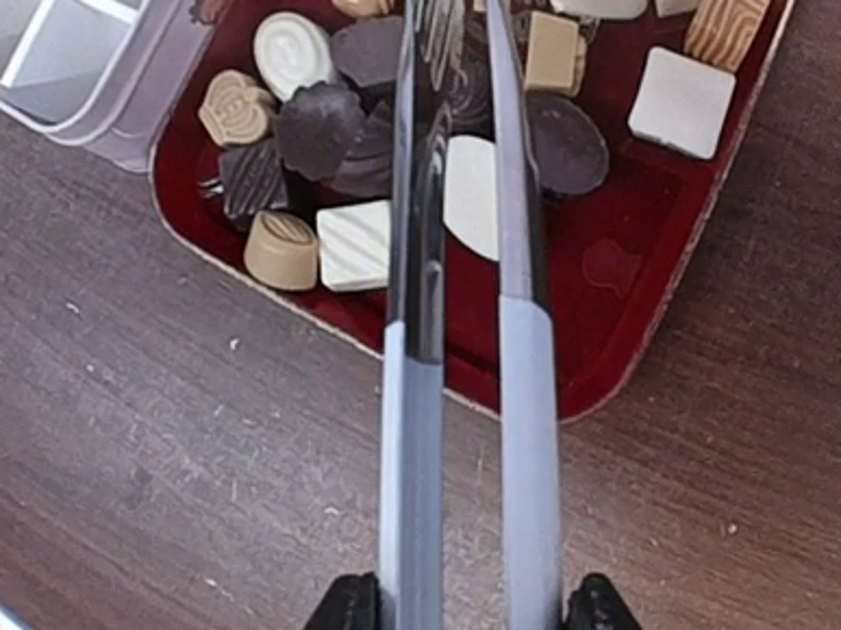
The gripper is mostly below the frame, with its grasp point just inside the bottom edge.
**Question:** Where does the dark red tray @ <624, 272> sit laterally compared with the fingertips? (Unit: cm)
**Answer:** 4.8 right

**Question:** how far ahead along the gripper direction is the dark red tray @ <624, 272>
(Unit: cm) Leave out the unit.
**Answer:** 13.3

